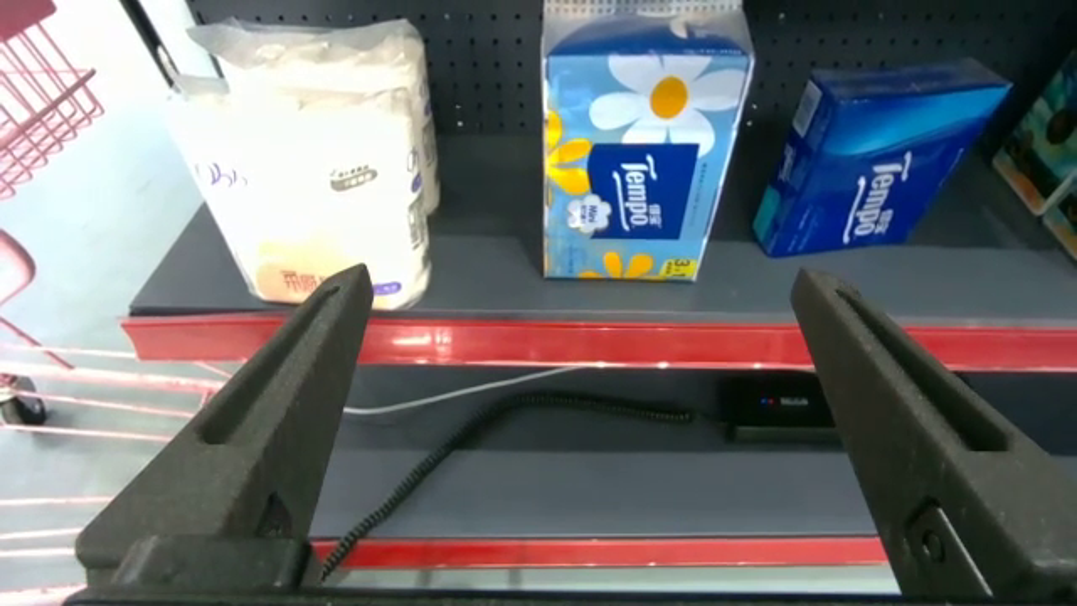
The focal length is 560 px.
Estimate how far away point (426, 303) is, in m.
0.471
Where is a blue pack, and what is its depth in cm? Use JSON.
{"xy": [887, 123], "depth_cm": 42.1}
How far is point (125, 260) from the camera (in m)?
1.204
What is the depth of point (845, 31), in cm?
56.4
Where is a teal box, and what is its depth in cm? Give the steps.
Location: (648, 74)
Edge pixels: (546, 146), (732, 146)
Size in pixels = 732 - 546 = 186 px
True size ≈ 13.0 cm
Distance = focal length × true size / size in pixels = 560 × 13.0 / 186 = 39.1 cm
